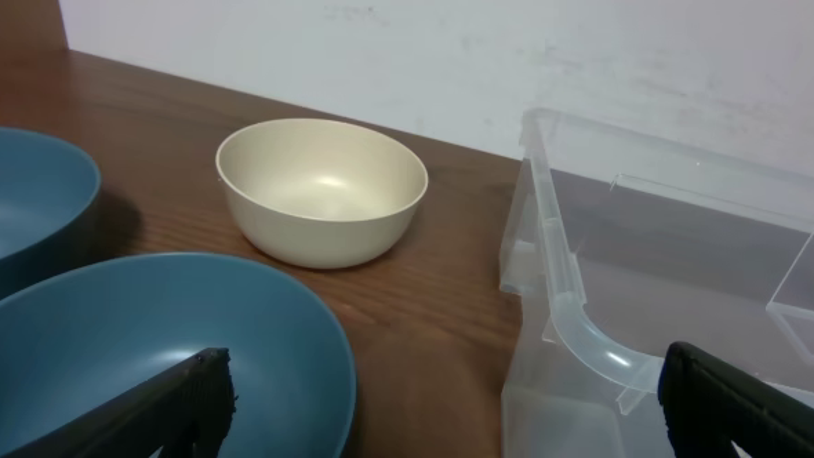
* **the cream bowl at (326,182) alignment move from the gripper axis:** 10.9 cm to the left, 9.6 cm down
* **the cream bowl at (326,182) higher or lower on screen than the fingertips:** higher
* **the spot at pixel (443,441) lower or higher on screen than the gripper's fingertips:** lower
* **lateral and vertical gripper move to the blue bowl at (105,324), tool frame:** 18.1 cm to the left, 9.0 cm down
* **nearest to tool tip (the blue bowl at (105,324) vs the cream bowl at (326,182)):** blue bowl
